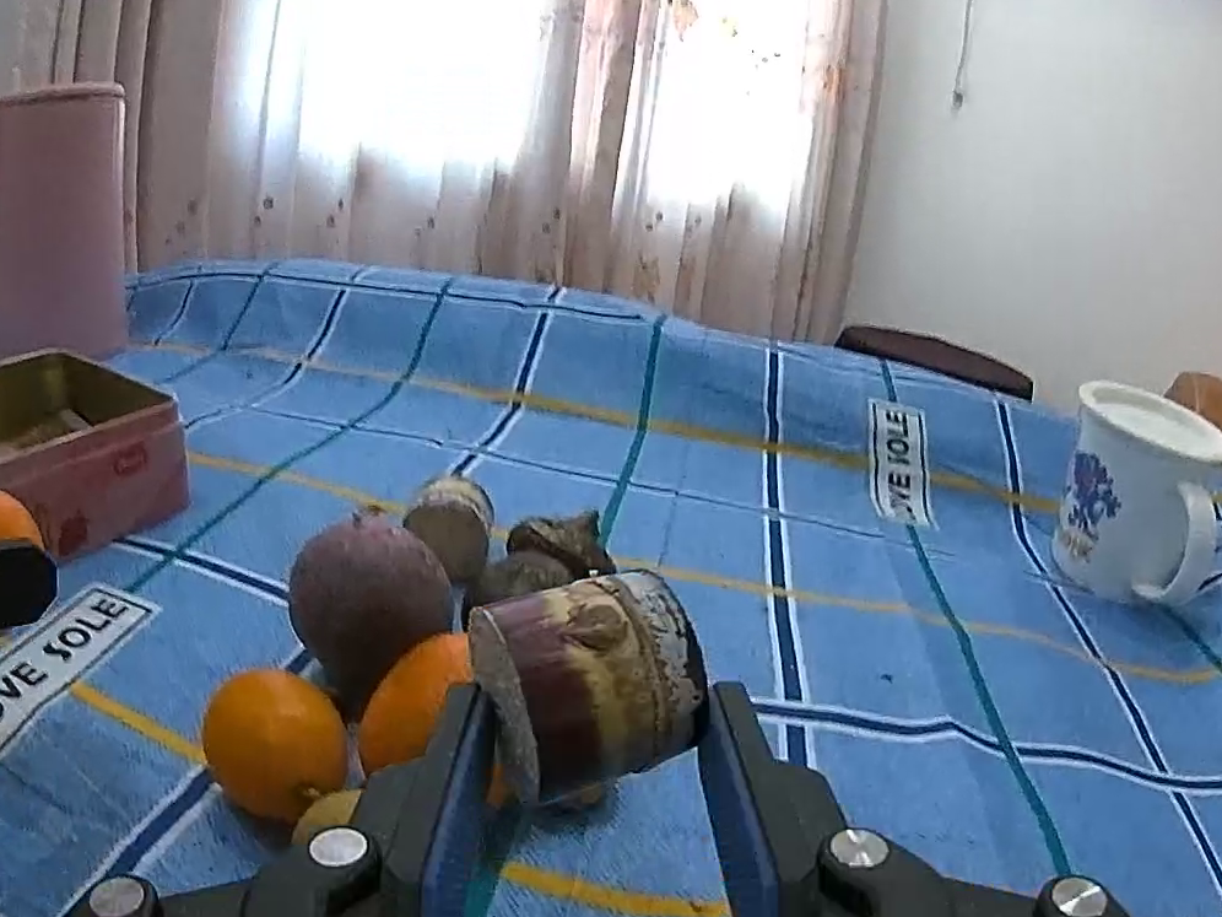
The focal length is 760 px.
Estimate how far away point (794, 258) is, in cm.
218.6
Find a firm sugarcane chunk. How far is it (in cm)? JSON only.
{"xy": [601, 690], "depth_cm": 10.7}
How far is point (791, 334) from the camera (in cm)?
231.0
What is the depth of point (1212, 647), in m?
0.276
